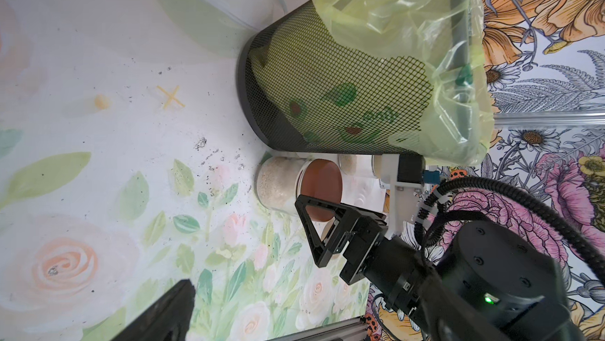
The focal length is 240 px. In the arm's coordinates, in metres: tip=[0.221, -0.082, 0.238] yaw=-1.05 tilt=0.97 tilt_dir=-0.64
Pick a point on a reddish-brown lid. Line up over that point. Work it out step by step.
Reddish-brown lid: pixel (322, 179)
Spot straight below the gripper: (125, 195)
Gap right in the image: about 0.193 m
Gap up in the image: about -0.005 m, after correcting for the viewing angle (in raw pixels, the point is above the landing spot)
Image right, in the arm's axes = (cos(yaw), sin(yaw)) = (cos(-1.05), sin(-1.05)) = (0.498, -0.867)
Image up, in the arm's axes = (-sin(yaw), cos(yaw)) = (0.867, 0.498)
Move = gap right * image right + gap up * image up = 0.193 * (0.498, -0.867) + (-0.005) * (0.867, 0.498) = (0.092, -0.170) m
Goal = tip + move = (0.221, -0.082) + (0.092, -0.170) = (0.313, -0.252) m
Distance to move = sqrt(0.092^2 + (-0.170)^2) = 0.193 m
Lined up before the move (within 0.02 m)? 0.193 >= 0.02, so no
